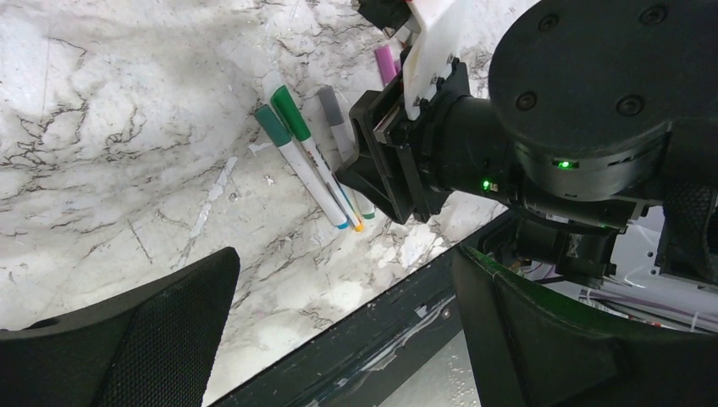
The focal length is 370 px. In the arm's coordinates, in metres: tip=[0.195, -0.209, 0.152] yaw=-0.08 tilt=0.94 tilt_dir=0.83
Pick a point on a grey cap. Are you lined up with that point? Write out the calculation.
Grey cap: at (328, 97)
Spot straight below the gripper: (218, 206)
Offset right in the image ≈ 0.092 m
Offset up in the image ≈ 0.079 m
Image right, in the arm's axes = (cos(yaw), sin(yaw)) = (cos(-0.08), sin(-0.08)) = (0.997, -0.080)
Image up, in the arm's axes = (-sin(yaw), cos(yaw)) = (0.080, 0.997)
Move = offset right × image right + offset up × image up = 0.092 × (0.997, -0.080) + 0.079 × (0.080, 0.997) = (0.098, 0.071) m
Goal = tip + move = (0.195, -0.209) + (0.098, 0.071) = (0.293, -0.138) m
Length of the move = √(0.098² + 0.071²) = 0.121 m
Lined up (within 0.02 m)? 0.121 ≥ 0.02, so no
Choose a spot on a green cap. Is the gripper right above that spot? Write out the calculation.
Green cap: at (283, 102)
Spot straight below the gripper: (218, 206)
Offset right in the image ≈ 0.047 m
Offset up in the image ≈ 0.072 m
Image right, in the arm's axes = (cos(yaw), sin(yaw)) = (cos(-0.08), sin(-0.08)) = (0.997, -0.080)
Image up, in the arm's axes = (-sin(yaw), cos(yaw)) = (0.080, 0.997)
Move = offset right × image right + offset up × image up = 0.047 × (0.997, -0.080) + 0.072 × (0.080, 0.997) = (0.053, 0.068) m
Goal = tip + move = (0.195, -0.209) + (0.053, 0.068) = (0.248, -0.141) m
Length of the move = √(0.053² + 0.068²) = 0.086 m
Lined up (within 0.02 m)? 0.086 ≥ 0.02, so no
